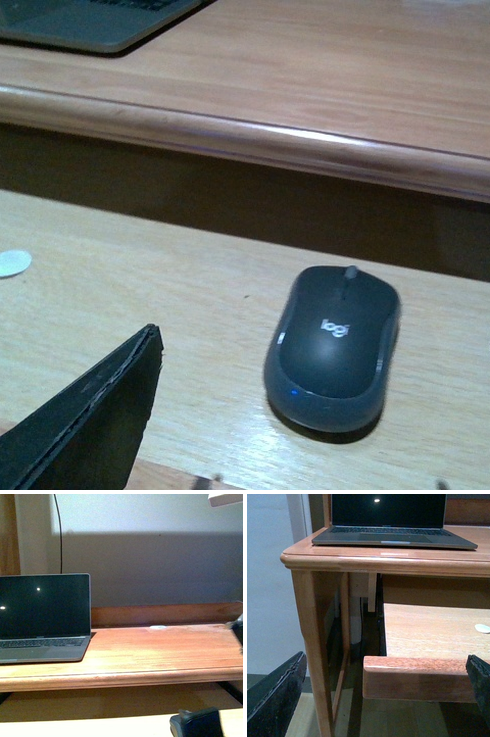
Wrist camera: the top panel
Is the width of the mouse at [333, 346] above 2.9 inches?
No

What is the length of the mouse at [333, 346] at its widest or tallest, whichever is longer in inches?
About 3.3 inches

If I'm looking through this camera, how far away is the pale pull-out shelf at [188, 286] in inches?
About 9.5 inches

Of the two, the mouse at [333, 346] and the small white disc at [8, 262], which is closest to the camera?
The mouse

